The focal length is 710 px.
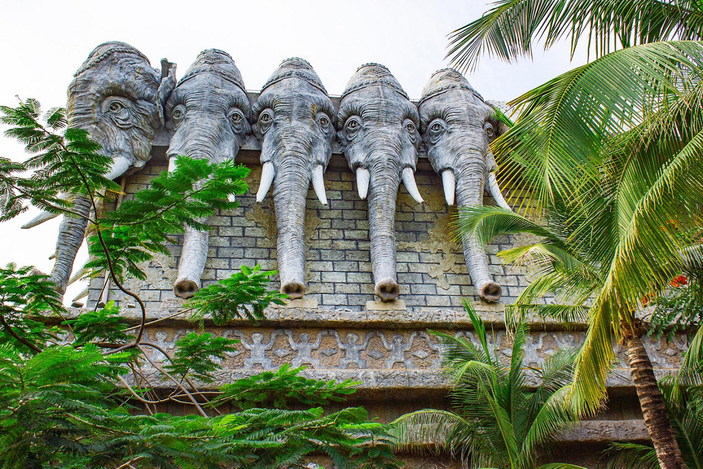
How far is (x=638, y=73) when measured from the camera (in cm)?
504

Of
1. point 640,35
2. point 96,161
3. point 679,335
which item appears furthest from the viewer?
point 679,335

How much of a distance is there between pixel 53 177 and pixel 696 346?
5240 mm

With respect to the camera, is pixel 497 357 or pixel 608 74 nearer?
pixel 608 74

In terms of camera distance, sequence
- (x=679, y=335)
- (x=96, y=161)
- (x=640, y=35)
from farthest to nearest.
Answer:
1. (x=679, y=335)
2. (x=640, y=35)
3. (x=96, y=161)

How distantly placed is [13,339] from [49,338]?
26.1 inches

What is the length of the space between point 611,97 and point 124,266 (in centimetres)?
382

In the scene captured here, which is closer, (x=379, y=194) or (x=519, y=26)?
(x=519, y=26)

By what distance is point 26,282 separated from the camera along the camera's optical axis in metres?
5.30

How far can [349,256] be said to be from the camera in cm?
862

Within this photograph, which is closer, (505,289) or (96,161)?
(96,161)

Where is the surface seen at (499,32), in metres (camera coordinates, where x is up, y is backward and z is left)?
(1.87, -6.57, -1.37)

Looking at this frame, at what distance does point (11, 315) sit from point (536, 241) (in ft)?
20.8

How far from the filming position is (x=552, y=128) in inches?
201

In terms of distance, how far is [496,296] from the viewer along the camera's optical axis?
7.96 metres

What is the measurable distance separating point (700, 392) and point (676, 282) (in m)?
1.04

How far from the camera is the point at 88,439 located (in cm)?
405

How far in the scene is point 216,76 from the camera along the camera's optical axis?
900cm

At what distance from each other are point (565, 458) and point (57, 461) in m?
4.66

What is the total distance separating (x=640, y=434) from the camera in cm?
678

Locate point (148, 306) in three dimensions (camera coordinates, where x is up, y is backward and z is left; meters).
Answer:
(-0.80, -7.82, 2.24)

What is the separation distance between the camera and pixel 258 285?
552 centimetres

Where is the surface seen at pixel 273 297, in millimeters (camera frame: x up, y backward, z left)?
(-509, -5691, 628)
